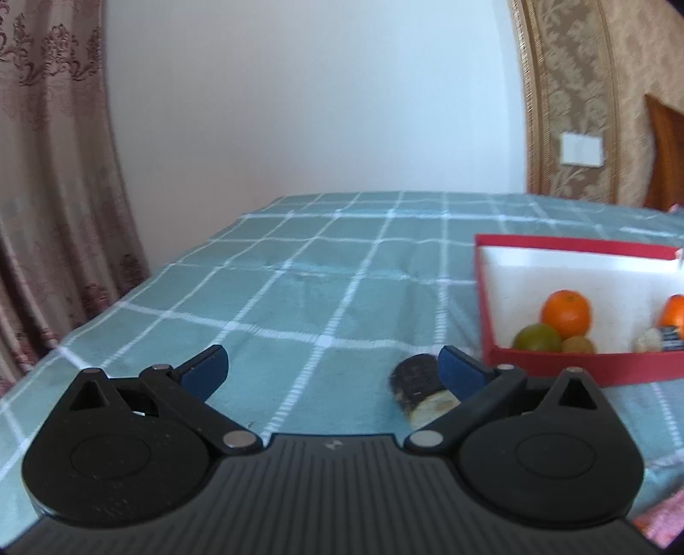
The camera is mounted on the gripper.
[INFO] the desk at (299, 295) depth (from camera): 298 mm
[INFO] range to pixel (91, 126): 679 mm
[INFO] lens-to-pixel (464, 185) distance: 796 mm
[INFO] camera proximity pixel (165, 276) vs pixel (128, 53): Pixel (165, 276)
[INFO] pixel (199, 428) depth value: 63 mm
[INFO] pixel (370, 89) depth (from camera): 711 mm
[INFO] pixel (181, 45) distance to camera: 655 mm
